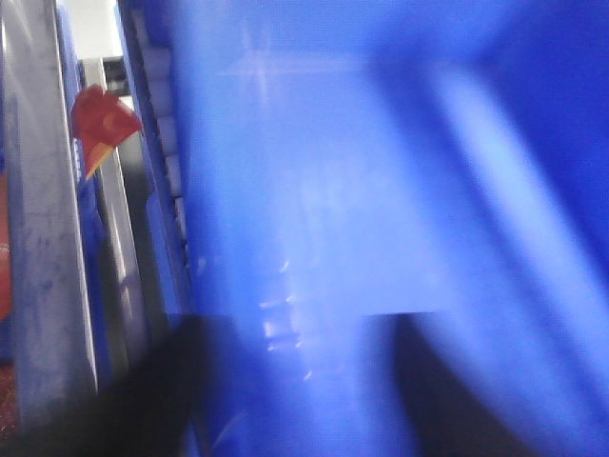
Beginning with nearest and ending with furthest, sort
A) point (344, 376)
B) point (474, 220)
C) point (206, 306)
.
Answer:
1. point (206, 306)
2. point (344, 376)
3. point (474, 220)

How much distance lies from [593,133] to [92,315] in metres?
0.377

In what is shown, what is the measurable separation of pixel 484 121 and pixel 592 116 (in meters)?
0.083

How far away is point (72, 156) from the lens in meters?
0.297

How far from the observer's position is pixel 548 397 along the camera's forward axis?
0.980 ft

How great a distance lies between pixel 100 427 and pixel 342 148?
0.319 meters

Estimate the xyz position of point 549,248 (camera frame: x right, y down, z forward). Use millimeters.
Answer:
(194, 32, 360)

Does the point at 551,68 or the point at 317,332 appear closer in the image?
the point at 317,332

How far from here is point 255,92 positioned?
1.285 ft

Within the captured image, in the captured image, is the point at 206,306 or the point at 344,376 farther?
the point at 344,376

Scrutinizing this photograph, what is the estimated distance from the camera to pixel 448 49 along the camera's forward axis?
44.0cm

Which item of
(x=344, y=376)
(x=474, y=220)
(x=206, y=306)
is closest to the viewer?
(x=206, y=306)

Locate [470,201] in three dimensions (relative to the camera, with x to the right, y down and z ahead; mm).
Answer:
(139, -5, 371)

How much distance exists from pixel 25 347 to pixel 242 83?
0.252 metres

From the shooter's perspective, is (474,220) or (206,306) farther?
(474,220)

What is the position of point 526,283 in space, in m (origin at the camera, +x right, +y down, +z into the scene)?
(0.168, 0.055, 0.342)

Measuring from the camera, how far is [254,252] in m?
0.315

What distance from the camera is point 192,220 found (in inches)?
9.59

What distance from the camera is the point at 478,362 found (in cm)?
30.6

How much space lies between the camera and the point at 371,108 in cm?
40.4

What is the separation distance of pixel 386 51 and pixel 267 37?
111 millimetres

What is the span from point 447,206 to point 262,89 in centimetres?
17.8

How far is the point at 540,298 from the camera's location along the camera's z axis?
33.8 cm
